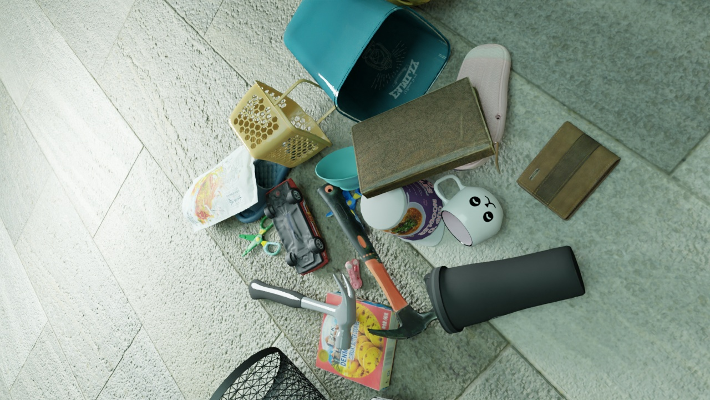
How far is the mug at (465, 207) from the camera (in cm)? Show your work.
Opposite edges: (450, 174), (485, 240)
Actual size across the view ~ 11.9 cm
Size in pixels = sqrt((485 - 450)**2 + (240 - 174)**2) = 75 px
Focal length ~ 510 px
Distance = focal length * actual size / size in pixels = 510 * 11.9 / 75 = 80.9 cm
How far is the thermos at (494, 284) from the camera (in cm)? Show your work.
Opposite edges: (431, 303), (576, 260)
Actual size across the view ~ 23.0 cm
Size in pixels = sqrt((576 - 431)**2 + (303 - 260)**2) = 151 px
Distance = focal length * actual size / size in pixels = 510 * 23.0 / 151 = 77.7 cm
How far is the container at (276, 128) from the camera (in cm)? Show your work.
Opposite edges: (233, 110), (333, 110)
Actual size across the view ~ 18.9 cm
Size in pixels = 333 - 233 = 100 px
Distance = focal length * actual size / size in pixels = 510 * 18.9 / 100 = 96.4 cm
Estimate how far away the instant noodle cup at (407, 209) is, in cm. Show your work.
Opposite edges: (359, 206), (442, 206)
Actual size across the view ~ 13.9 cm
Size in pixels = 442 - 359 = 83 px
Distance = focal length * actual size / size in pixels = 510 * 13.9 / 83 = 85.4 cm
